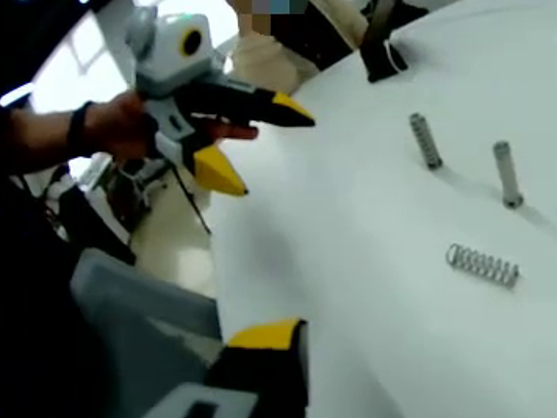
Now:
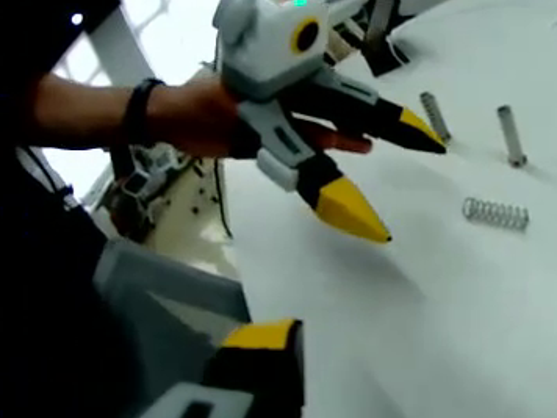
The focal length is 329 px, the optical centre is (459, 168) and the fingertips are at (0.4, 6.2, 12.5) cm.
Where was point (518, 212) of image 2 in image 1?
[507, 267]
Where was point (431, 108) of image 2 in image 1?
[421, 133]
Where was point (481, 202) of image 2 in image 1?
[467, 250]
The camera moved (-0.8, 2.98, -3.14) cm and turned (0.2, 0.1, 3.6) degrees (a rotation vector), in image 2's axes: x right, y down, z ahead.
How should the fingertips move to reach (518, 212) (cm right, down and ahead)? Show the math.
Match in image 1: (507, 267)
Lens distortion: small
Without the rotation = (507, 267) rotated by (-0.2, -0.1, -3.6) degrees = (513, 265)
Parallax in y = 265 - 212 = 53 px
Pixels from centre = 265 - 168 = 97 px
Depth = (focal length * move down - pixels from centre * move ahead) / parallax = (329 * 2.98 - 97 * (-3.14)) / 53 = (980.42 - (-304.58)) / 53 = 1285 / 53 = 24.2 cm
Right of the camera = (x - centre x) * depth / focal length = (518 - 459) * 24.2 / 329 = 4.3 cm
Down from the camera = (y - centre y) * depth / focal length = (212 - 168) * 24.2 / 329 = 3.2 cm
Offset = (right, down, depth) - fingertips = (4.3, 3.2, 24.2) - (0.4, 6.2, 12.5) = (3.9, -3.0, 11.7) cm
Between the fingers? no
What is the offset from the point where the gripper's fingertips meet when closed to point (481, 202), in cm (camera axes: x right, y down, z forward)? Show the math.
Match in image 1: (467, 250)
Lens distortion: small
Without the rotation = (467, 250) rotated by (-0.2, -0.1, -3.6) degrees = (472, 251)
Parallax in y = 251 - 202 = 49 px
Pixels from centre = 251 - 168 = 83 px
Depth = (focal length * move down - pixels from centre * move ahead) / parallax = (329 * 2.98 - 83 * (-3.14)) / 49 = (980.42 - (-260.62)) / 49 = 1241.04 / 49 = 25.3 cm
Right of the camera = (x - centre x) * depth / focal length = (481 - 459) * 25.3 / 329 = 1.7 cm
Down from the camera = (y - centre y) * depth / focal length = (202 - 168) * 25.3 / 329 = 2.6 cm
Offset = (right, down, depth) - fingertips = (1.7, 2.6, 25.3) - (0.4, 6.2, 12.5) = (1.3, -3.6, 12.8) cm
Between the fingers? no
